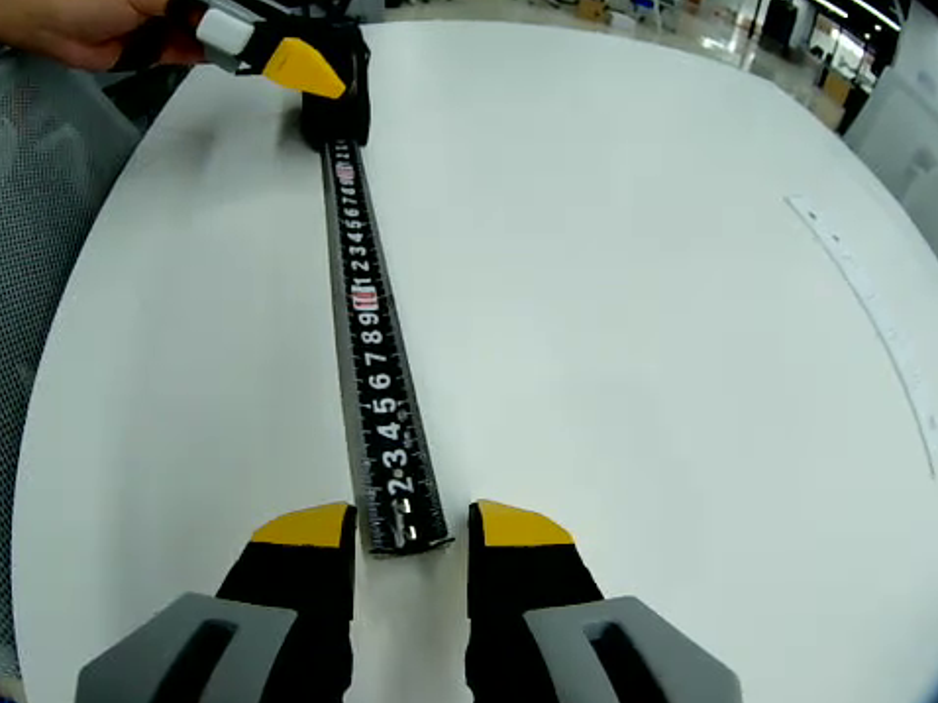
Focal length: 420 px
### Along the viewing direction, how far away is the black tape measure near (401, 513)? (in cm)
about 12.0 cm

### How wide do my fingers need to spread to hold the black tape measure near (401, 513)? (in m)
about 0.026 m

